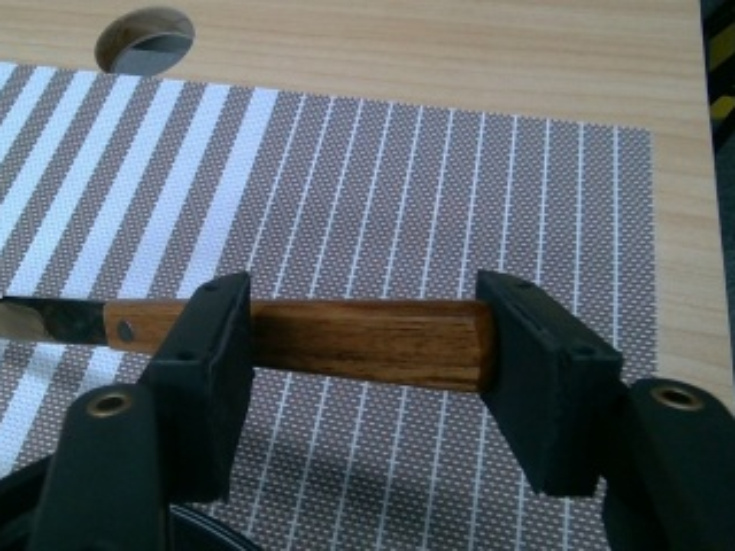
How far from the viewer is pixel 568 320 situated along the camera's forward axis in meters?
0.083

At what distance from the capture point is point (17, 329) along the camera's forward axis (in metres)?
0.156

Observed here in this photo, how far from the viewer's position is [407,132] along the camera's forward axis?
0.209 meters

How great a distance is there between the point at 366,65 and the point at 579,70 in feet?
0.301

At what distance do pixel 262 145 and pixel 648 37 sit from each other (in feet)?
0.575

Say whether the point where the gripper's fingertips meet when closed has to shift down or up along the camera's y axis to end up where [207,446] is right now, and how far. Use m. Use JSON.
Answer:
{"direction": "down", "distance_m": 0.016}

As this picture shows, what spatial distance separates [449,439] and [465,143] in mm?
116

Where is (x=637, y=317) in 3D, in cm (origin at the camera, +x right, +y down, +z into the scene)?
(9.0, 1.4, 17.6)

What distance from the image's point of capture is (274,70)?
0.738ft

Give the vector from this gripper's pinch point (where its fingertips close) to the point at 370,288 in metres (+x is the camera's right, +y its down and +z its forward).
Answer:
(0.002, -0.004, 0.067)

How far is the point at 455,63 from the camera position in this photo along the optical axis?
0.737ft

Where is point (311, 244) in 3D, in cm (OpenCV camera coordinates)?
(-2.2, -1.2, 18.7)

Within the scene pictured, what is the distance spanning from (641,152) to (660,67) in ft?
0.155

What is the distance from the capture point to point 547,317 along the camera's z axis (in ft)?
0.272

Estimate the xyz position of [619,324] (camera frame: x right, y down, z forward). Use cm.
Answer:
(8.4, 1.7, 17.5)

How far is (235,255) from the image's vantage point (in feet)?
0.609

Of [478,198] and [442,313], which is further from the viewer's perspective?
[478,198]

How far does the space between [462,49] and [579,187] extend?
0.084 meters

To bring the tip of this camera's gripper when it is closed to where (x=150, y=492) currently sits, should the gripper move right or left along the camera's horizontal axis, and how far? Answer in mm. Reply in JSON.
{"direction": "left", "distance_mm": 22}

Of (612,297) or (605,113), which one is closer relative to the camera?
(612,297)

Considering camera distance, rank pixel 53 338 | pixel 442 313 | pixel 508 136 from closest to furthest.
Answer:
1. pixel 442 313
2. pixel 53 338
3. pixel 508 136

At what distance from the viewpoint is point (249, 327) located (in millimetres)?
97

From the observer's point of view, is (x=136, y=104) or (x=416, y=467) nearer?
(x=416, y=467)

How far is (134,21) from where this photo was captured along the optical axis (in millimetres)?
246

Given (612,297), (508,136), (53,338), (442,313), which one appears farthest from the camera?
(508,136)

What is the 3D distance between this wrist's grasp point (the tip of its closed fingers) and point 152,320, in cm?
5.4

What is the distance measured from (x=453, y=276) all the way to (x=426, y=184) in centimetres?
4.0
